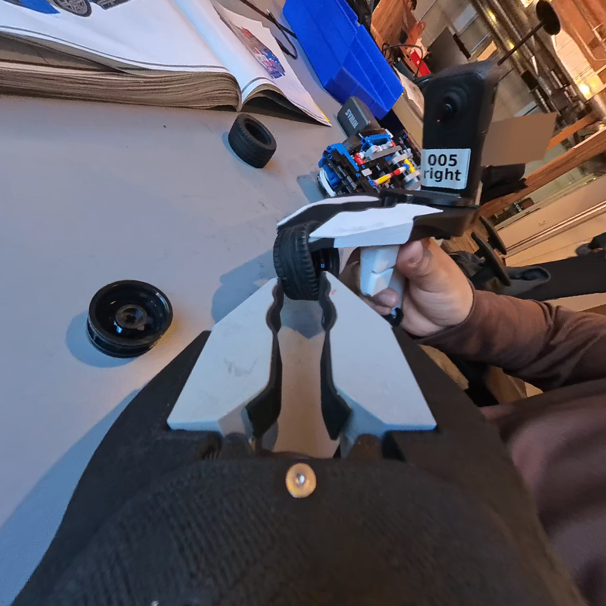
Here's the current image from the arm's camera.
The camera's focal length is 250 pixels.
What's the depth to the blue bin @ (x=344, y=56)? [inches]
19.6

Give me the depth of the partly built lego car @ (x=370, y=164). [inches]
12.9

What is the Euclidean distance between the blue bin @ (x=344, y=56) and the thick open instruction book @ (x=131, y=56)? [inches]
19.5

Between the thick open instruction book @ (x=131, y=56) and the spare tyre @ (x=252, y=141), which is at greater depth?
spare tyre

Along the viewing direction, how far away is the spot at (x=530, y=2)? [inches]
177.1

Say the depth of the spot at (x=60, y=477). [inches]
3.6

